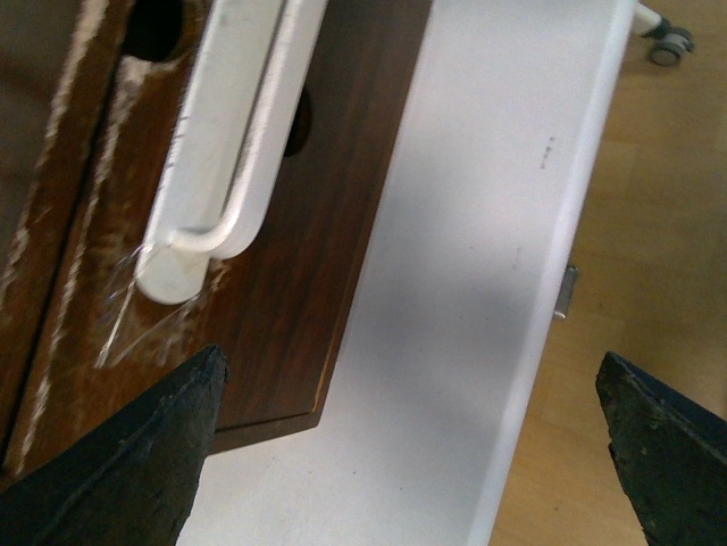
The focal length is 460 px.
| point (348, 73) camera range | 10.0 in |
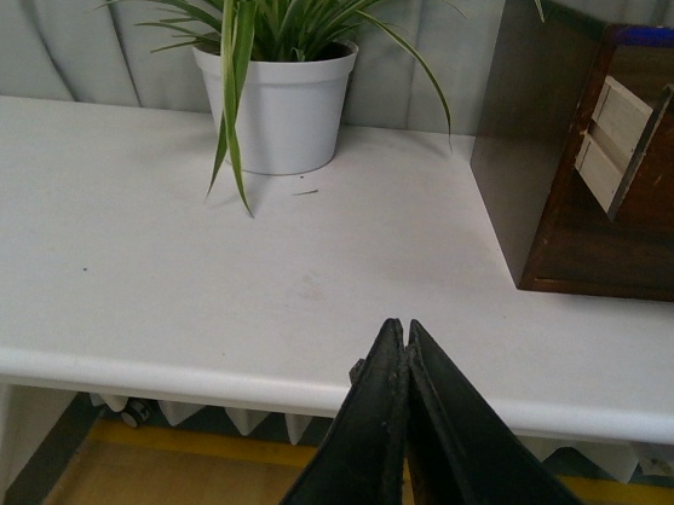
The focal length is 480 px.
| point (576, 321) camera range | 14.9 in |
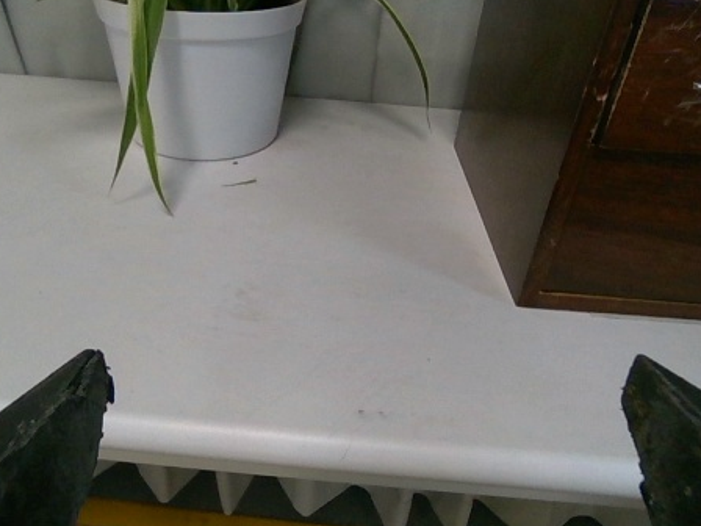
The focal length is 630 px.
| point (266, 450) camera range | 12.3 in |
